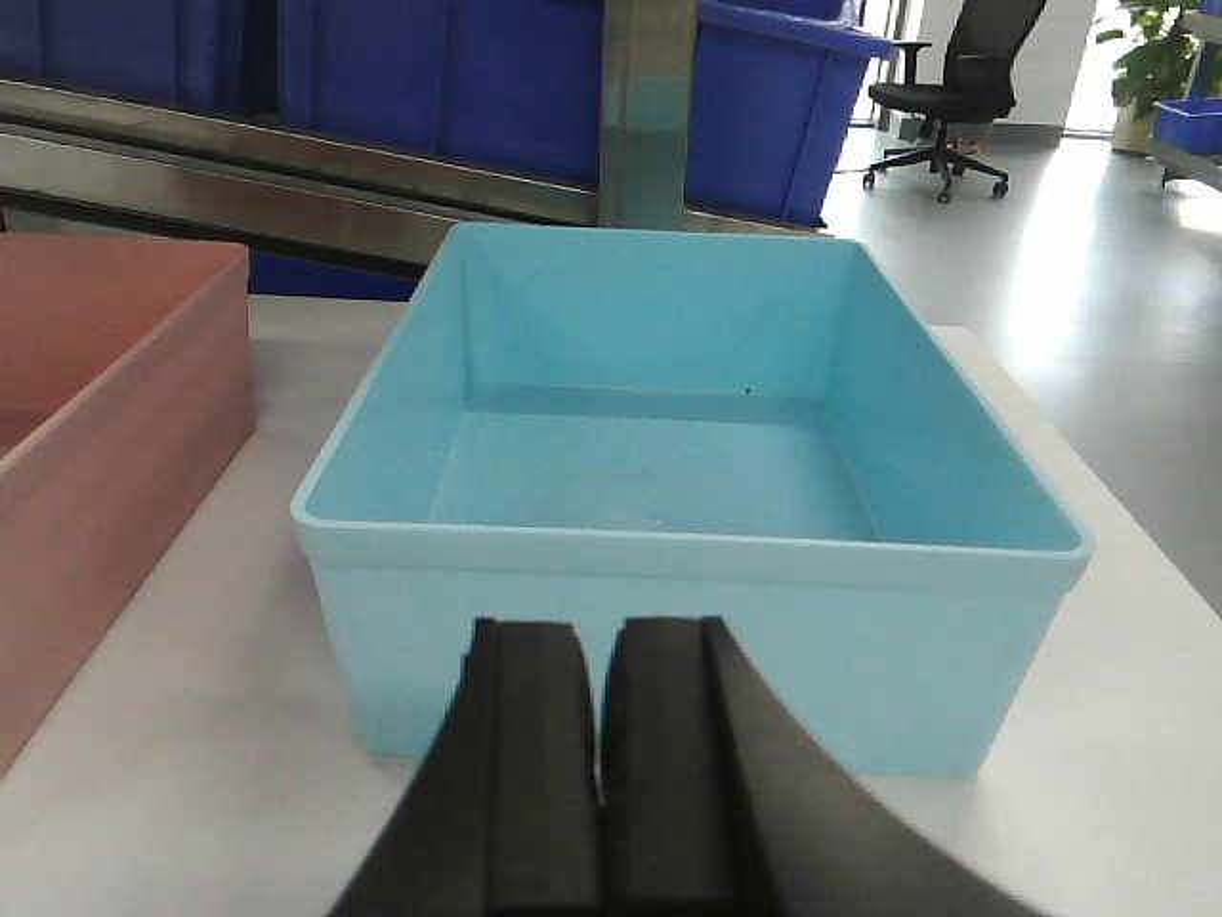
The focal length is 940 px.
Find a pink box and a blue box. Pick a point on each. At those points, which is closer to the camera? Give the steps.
Pink box: at (128, 392), depth: about 37.3 cm
Blue box: at (604, 428), depth: about 54.4 cm
Comparison: 37.3 < 54.4
Closer: pink box
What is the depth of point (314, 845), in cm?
30.6
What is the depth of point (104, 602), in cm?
37.8
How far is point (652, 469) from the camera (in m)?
0.509
